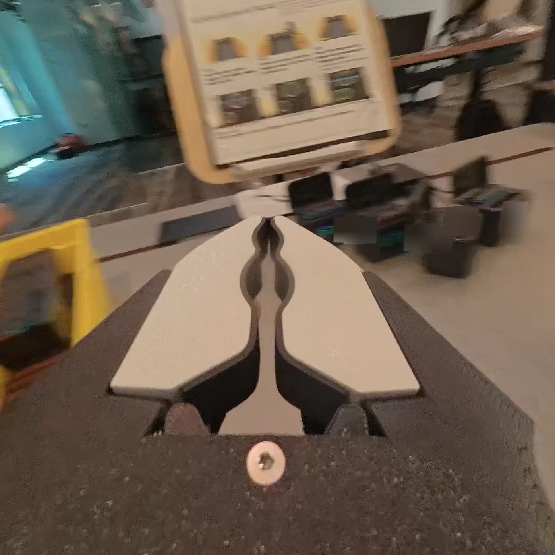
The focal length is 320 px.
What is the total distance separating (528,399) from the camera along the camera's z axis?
245 millimetres

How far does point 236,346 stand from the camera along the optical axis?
0.243 feet

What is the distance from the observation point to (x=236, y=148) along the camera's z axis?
0.477 m

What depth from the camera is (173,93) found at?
462 millimetres

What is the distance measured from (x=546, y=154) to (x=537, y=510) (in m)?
0.773

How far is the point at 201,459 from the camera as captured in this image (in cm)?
5.2

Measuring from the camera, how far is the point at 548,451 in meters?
0.219

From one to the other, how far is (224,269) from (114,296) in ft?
1.311

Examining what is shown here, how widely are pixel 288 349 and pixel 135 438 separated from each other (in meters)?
0.033

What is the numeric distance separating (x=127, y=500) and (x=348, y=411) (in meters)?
0.038

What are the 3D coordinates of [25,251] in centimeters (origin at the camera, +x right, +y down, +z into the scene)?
(-31.6, -3.6, 39.2)

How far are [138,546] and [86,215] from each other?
3.395 metres

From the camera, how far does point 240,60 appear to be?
458mm

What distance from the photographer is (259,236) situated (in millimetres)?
114

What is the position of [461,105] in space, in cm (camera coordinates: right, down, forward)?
(256.8, -244.5, 429.5)

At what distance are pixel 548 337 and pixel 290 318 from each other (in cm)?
30.5

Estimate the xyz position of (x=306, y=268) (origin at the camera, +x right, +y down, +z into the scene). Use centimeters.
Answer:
(0.8, -0.3, 9.7)

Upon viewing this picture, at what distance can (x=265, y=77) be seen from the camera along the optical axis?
46.4cm
